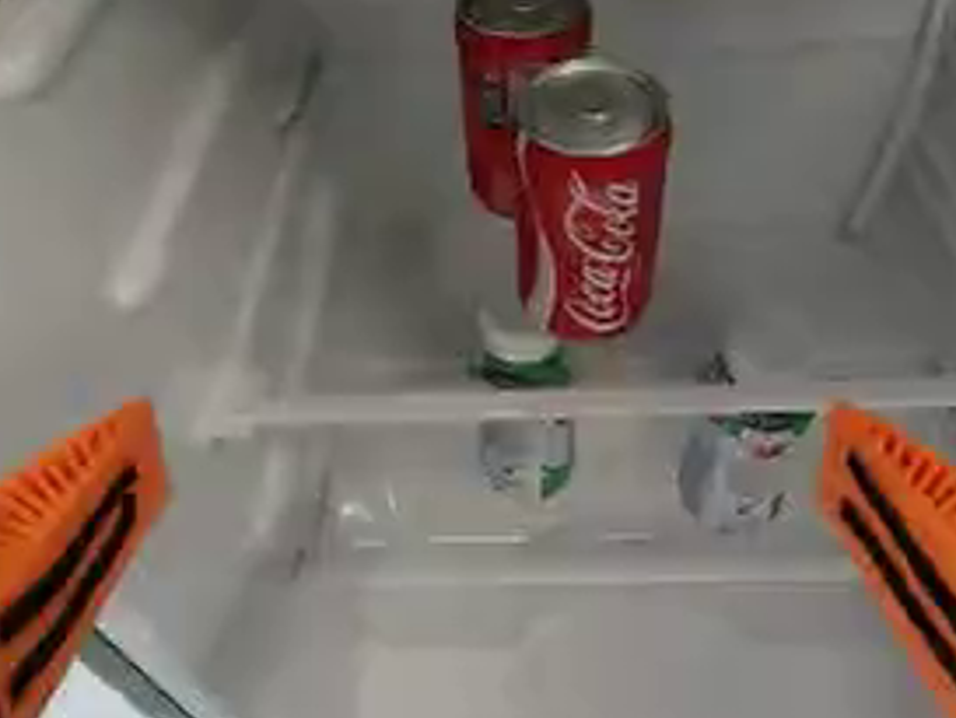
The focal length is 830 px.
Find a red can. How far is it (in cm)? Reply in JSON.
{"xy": [593, 117], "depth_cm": 29.0}
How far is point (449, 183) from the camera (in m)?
0.58
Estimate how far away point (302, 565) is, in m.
0.47
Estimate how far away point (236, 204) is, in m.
0.38
